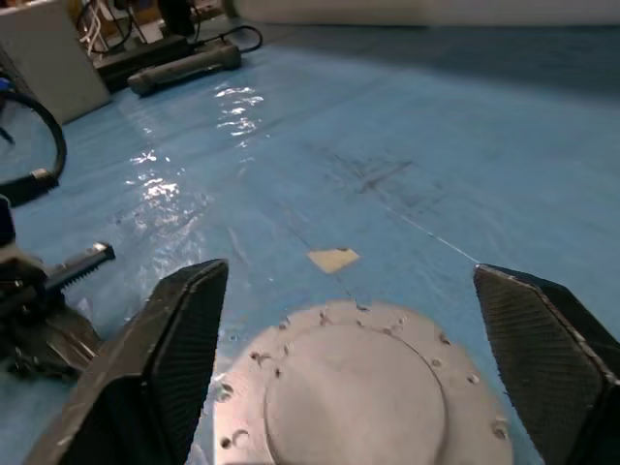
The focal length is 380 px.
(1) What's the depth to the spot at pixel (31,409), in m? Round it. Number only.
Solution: 0.21
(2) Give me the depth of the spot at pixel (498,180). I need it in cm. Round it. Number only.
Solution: 27
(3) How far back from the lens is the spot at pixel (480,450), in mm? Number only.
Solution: 108
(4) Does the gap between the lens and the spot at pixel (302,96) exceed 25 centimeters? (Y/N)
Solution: Y
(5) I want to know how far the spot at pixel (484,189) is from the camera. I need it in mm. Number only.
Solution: 264
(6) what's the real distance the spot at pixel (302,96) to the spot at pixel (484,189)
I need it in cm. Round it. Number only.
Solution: 31
